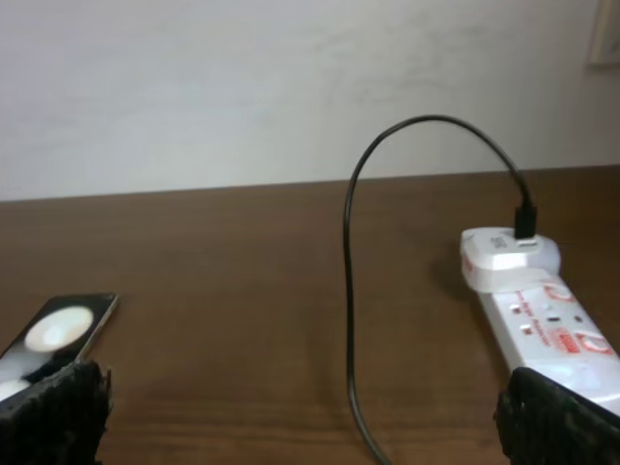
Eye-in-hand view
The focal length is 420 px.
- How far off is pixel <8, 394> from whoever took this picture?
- Pixel <8, 394> sits about 31.3 cm away.
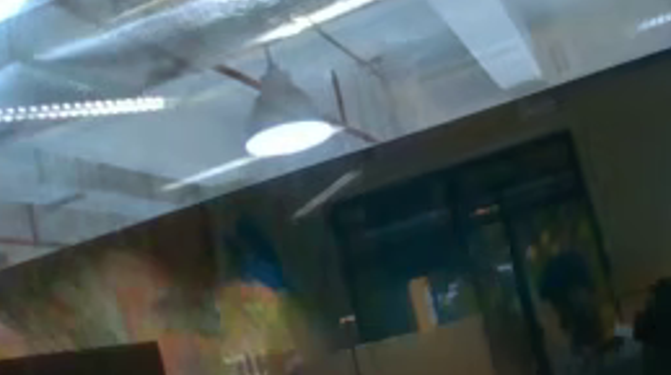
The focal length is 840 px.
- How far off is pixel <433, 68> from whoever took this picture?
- Pixel <433, 68> sits about 93.8 cm away.
